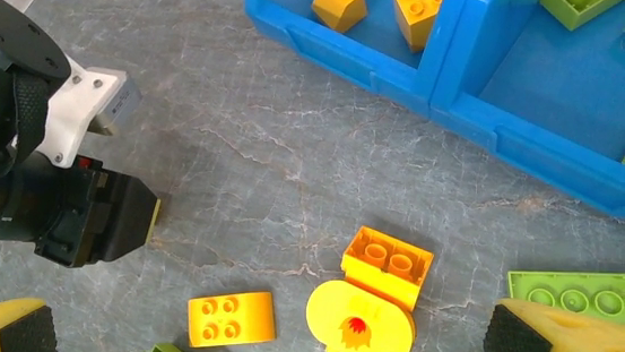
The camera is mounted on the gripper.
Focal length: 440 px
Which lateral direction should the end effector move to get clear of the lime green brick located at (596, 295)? Left
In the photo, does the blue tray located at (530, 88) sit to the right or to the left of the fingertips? Right
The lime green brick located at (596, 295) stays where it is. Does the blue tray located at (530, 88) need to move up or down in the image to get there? Down
